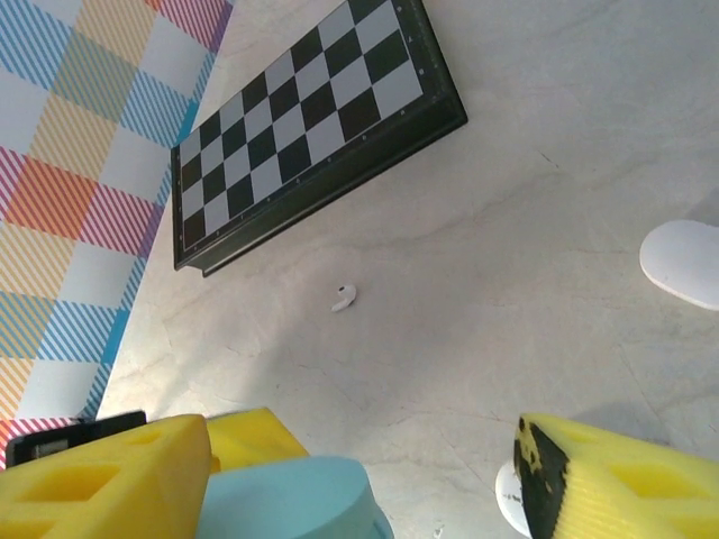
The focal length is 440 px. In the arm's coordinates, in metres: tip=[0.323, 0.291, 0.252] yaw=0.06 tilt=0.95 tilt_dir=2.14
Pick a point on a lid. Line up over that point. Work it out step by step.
Lid: pixel (294, 500)
Spot straight below the gripper: (570, 425)
Gap right in the image ≈ -0.014 m
Gap up in the image ≈ -0.012 m
Image right, in the arm's axes = (cos(yaw), sin(yaw)) = (cos(0.06), sin(0.06)) = (0.998, 0.060)
Image up, in the arm's axes = (-sin(yaw), cos(yaw)) = (-0.060, 0.998)
Move = gap right · image right + gap up · image up = -0.014 · (0.998, 0.060) + (-0.012) · (-0.060, 0.998) = (-0.013, -0.013) m
Goal = tip + move = (0.323, 0.291) + (-0.013, -0.013) = (0.310, 0.278) m
Distance to move = √((-0.013)² + (-0.013)²) = 0.018 m
Lined up already (within 0.02 m)? 0.018 < 0.02, so yes
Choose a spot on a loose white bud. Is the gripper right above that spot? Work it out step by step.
Loose white bud: pixel (345, 298)
Spot straight below the gripper: (570, 425)
Gap right in the image ≈ -0.169 m
Gap up in the image ≈ 0.109 m
Image right, in the arm's axes = (cos(yaw), sin(yaw)) = (cos(0.06), sin(0.06)) = (0.998, 0.060)
Image up, in the arm's axes = (-sin(yaw), cos(yaw)) = (-0.060, 0.998)
Move = gap right · image right + gap up · image up = -0.169 · (0.998, 0.060) + 0.109 · (-0.060, 0.998) = (-0.175, 0.099) m
Goal = tip + move = (0.323, 0.291) + (-0.175, 0.099) = (0.148, 0.390) m
Distance to move = √((-0.175)² + 0.099²) = 0.201 m
Lined up (within 0.02 m)? 0.201 ≥ 0.02, so no
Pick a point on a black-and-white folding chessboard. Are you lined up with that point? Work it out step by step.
Black-and-white folding chessboard: pixel (315, 124)
Spot straight below the gripper: (570, 425)
Gap right in the image ≈ -0.177 m
Gap up in the image ≈ 0.275 m
Image right, in the arm's axes = (cos(yaw), sin(yaw)) = (cos(0.06), sin(0.06)) = (0.998, 0.060)
Image up, in the arm's axes = (-sin(yaw), cos(yaw)) = (-0.060, 0.998)
Move = gap right · image right + gap up · image up = -0.177 · (0.998, 0.060) + 0.275 · (-0.060, 0.998) = (-0.193, 0.264) m
Goal = tip + move = (0.323, 0.291) + (-0.193, 0.264) = (0.130, 0.555) m
Distance to move = √((-0.193)² + 0.264²) = 0.327 m
Lined up (within 0.02 m)? 0.327 ≥ 0.02, so no
